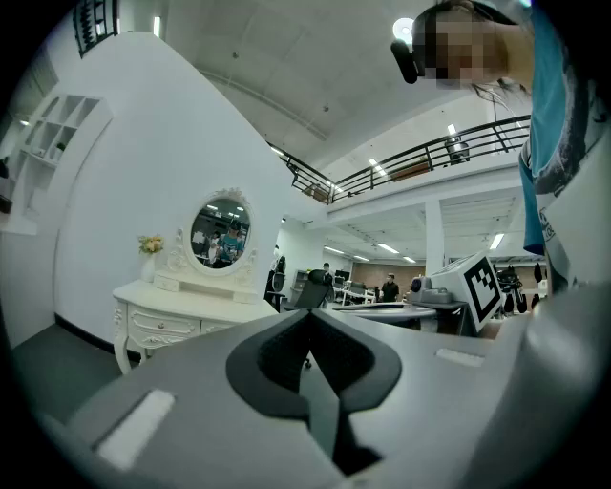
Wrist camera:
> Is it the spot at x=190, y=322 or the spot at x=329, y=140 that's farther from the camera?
the spot at x=329, y=140
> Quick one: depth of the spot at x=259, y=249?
approximately 1170mm
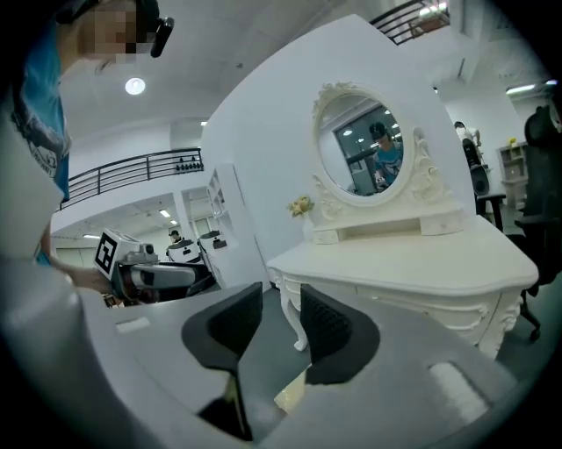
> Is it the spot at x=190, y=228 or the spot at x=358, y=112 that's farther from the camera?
the spot at x=190, y=228
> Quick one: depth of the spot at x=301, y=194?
approximately 945mm
